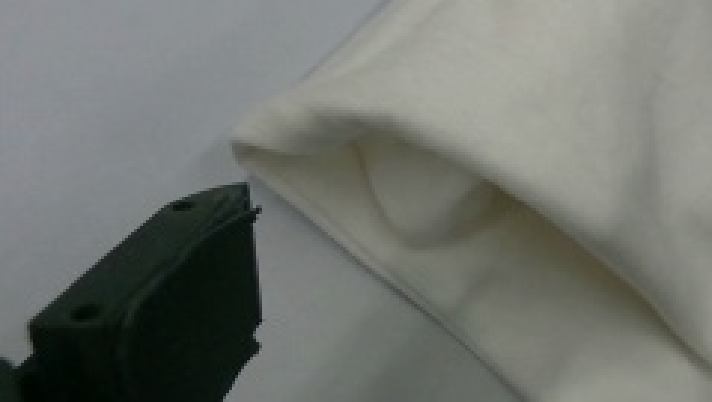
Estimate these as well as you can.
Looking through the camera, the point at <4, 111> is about 7 inches away.
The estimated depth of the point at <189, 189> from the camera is 6 inches.
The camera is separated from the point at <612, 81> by 5 inches.
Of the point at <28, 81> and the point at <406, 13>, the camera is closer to the point at <406, 13>.
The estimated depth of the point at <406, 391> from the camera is 5 inches.
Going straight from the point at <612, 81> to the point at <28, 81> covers 6 inches.
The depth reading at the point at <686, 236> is 5 inches.
